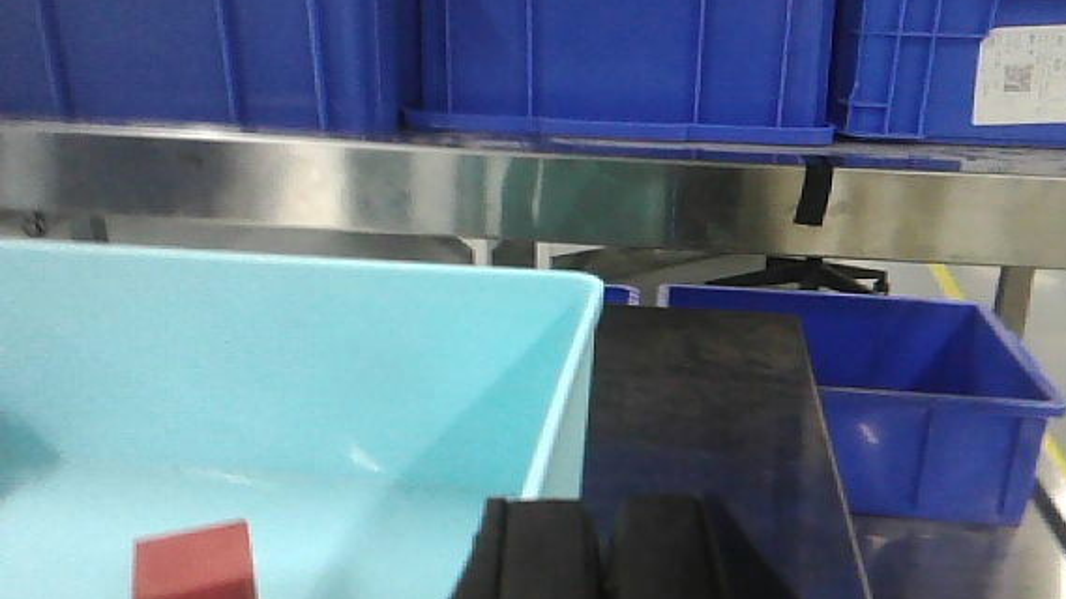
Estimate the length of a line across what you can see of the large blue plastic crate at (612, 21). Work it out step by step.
Physical size ~ 32.8 cm
Endpoints: (423, 15), (830, 28)
Size in the image = sqrt((830 - 423)**2 + (28 - 15)**2) = 407 px
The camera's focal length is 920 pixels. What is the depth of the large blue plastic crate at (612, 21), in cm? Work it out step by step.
Depth = focal length * physical size / size in the image = 920 * 32.8 / 407 = 74.1 cm
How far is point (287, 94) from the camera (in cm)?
67.2
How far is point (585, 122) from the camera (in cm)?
76.8
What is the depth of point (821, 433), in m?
0.48
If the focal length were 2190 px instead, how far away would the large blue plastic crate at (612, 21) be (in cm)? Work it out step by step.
Depth = focal length * physical size / size in the image = 2190 * 32.8 / 407 = 176.5 cm
